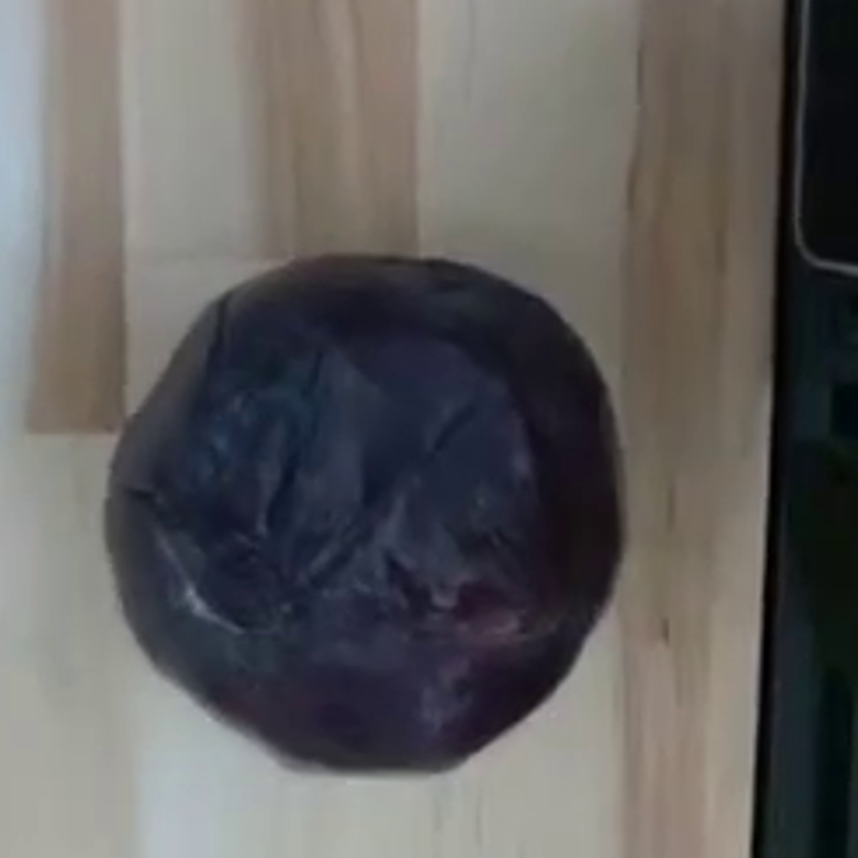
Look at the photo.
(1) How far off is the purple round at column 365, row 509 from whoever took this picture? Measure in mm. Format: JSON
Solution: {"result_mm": 120}
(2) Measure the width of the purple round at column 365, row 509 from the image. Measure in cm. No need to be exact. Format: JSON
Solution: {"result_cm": 6}
